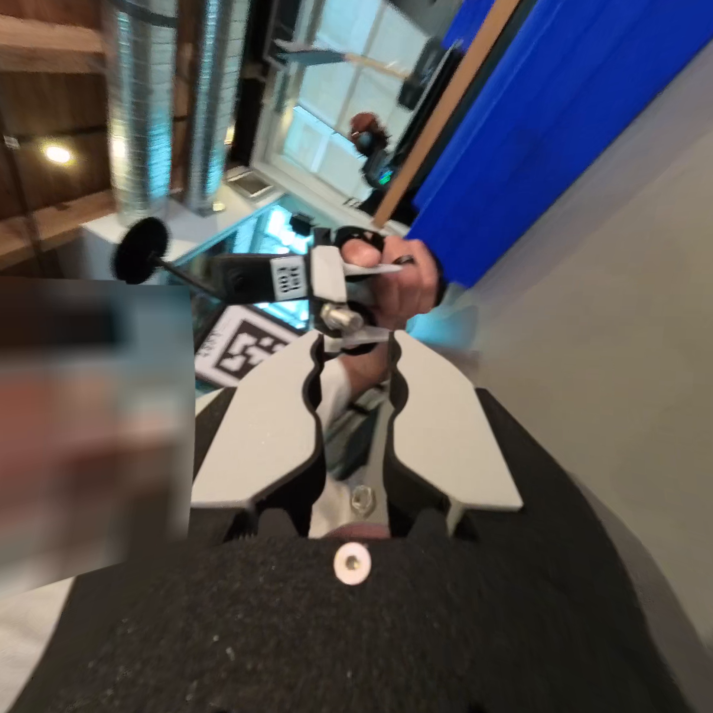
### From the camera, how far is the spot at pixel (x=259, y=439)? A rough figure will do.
3in

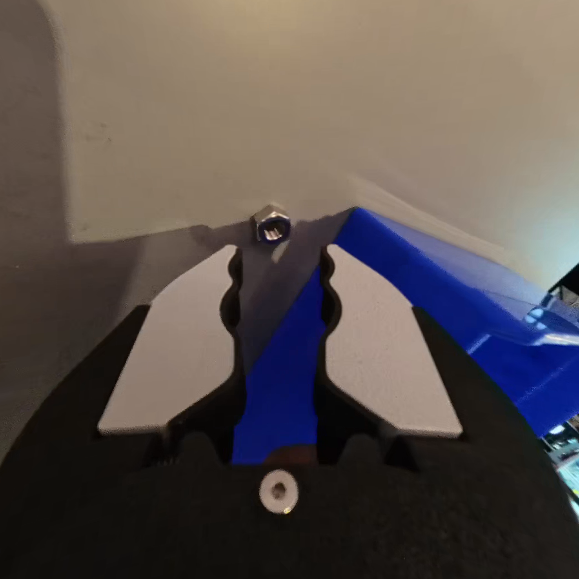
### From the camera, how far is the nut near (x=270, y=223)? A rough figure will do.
6in

